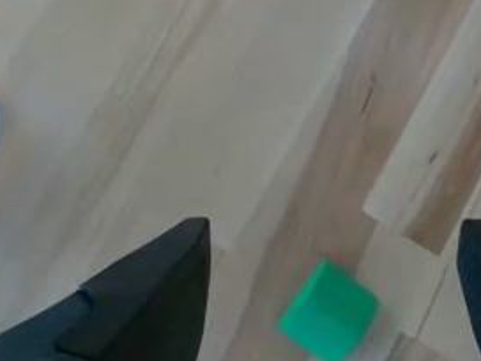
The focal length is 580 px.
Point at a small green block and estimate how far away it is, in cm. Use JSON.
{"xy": [329, 314], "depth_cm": 25.3}
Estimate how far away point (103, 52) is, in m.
0.273
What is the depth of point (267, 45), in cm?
28.1
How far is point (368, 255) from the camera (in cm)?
27.4
